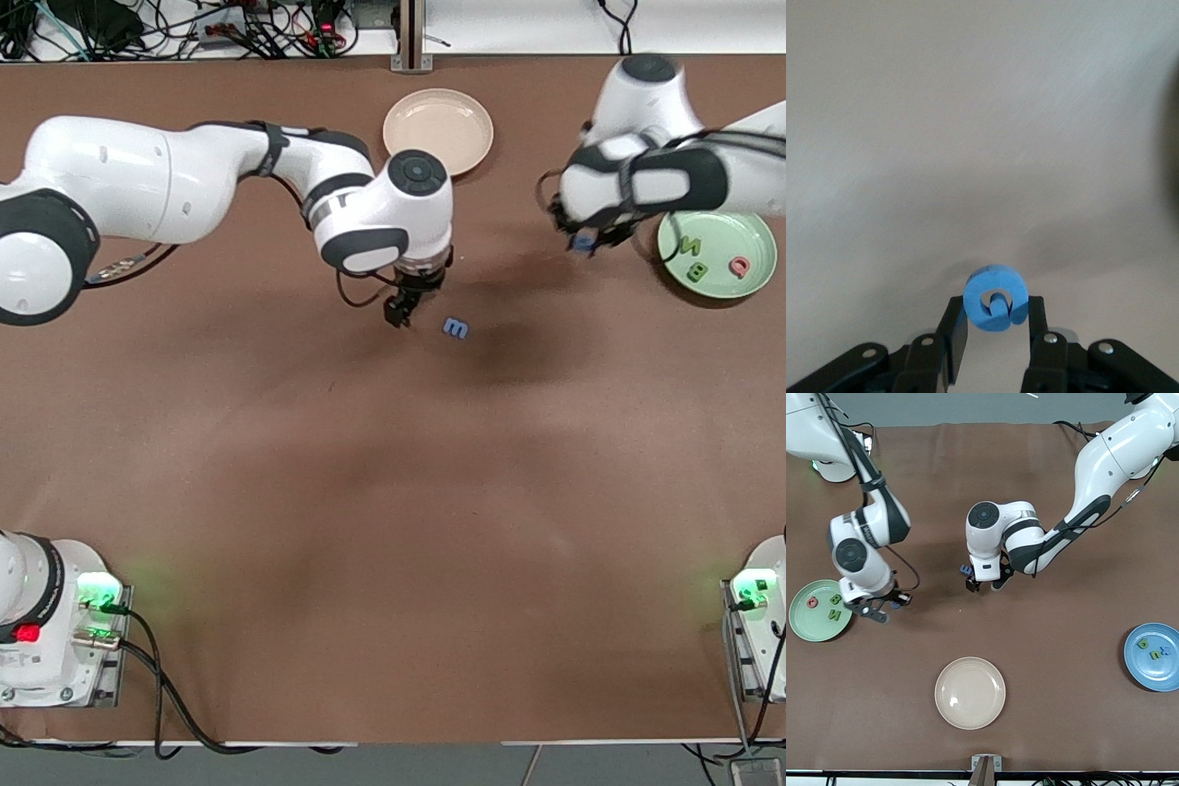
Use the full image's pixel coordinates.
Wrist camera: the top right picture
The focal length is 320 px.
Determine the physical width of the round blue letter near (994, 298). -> ~3.0 centimetres
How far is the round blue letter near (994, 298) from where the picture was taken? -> ~14.6 centimetres
